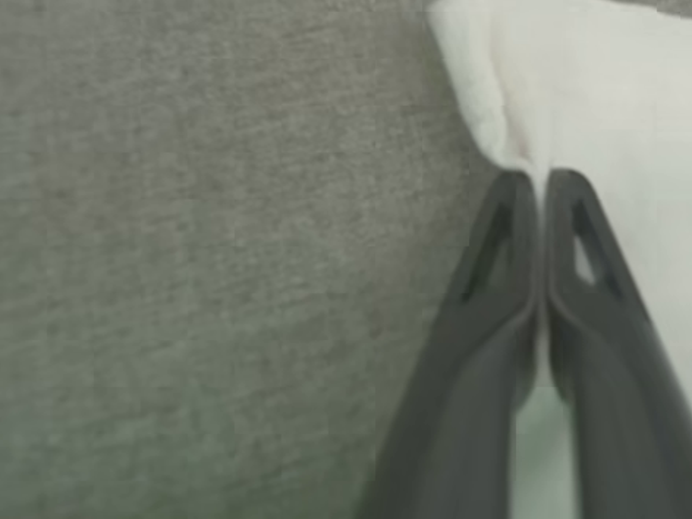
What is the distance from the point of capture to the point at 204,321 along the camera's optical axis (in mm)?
119

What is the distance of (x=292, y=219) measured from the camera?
120mm

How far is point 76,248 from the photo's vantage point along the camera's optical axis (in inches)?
4.93

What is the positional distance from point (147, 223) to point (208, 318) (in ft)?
0.060

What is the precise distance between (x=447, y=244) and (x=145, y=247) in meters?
0.046

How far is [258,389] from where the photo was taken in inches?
4.56

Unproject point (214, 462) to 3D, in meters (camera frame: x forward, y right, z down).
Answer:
(0.115, -0.017, 0.028)

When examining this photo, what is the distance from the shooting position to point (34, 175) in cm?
12.9

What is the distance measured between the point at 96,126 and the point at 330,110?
0.123 feet

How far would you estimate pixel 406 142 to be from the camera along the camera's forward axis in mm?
120

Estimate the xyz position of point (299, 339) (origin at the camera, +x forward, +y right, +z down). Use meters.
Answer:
(0.116, -0.006, 0.012)

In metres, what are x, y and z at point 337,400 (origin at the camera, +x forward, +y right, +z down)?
(0.113, -0.001, 0.020)

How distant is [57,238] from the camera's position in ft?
0.413

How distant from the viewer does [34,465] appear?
0.119 meters

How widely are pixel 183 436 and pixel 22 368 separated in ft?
0.085

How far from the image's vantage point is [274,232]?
0.120 metres

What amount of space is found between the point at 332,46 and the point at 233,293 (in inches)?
1.73
